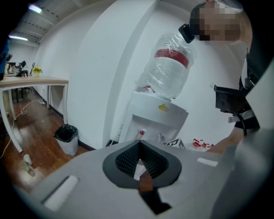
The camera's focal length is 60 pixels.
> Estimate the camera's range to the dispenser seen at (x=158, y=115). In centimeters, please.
About 28.0 cm.
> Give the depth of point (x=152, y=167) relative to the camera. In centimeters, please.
About 7.2 cm.
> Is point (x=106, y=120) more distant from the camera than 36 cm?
Yes.
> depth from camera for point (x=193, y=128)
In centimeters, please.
About 74.9 cm.
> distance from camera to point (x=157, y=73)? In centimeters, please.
About 29.0 cm.
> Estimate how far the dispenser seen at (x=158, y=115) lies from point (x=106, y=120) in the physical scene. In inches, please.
About 18.4 in.
